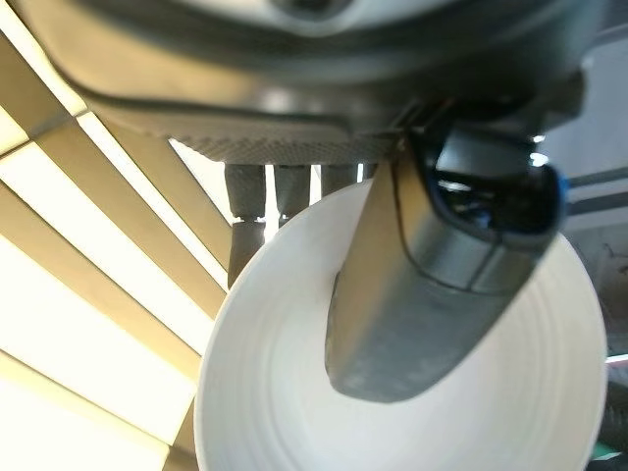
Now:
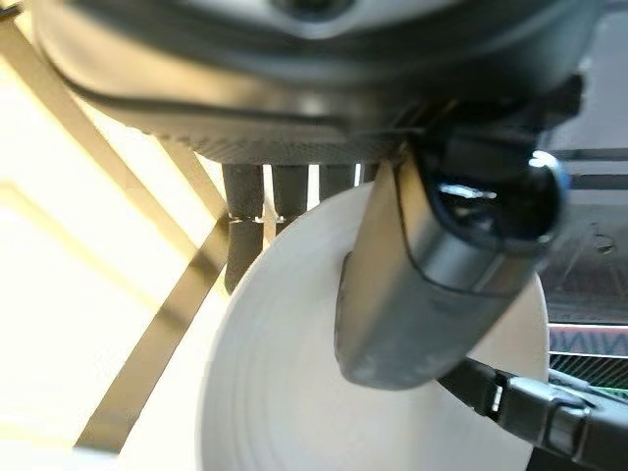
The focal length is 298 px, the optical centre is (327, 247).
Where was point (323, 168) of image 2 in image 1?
on the gripper
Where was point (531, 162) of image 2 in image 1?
on the gripper
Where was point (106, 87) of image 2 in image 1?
on the gripper
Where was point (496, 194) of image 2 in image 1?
on the gripper
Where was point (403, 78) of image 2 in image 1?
on the gripper
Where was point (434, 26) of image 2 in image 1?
on the gripper
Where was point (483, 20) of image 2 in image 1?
on the gripper
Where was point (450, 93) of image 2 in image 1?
on the gripper
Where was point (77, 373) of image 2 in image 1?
out of view
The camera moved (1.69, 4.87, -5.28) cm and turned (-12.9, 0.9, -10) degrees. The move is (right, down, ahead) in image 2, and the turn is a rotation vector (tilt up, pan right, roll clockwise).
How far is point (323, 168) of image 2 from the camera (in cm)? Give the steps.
Same point in image 1: it moves with the camera, so can't triangulate
Depth by eye ≈ 9.1 cm
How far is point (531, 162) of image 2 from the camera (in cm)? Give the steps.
Same point in image 1: it moves with the camera, so can't triangulate
Depth by eye ≈ 5.0 cm
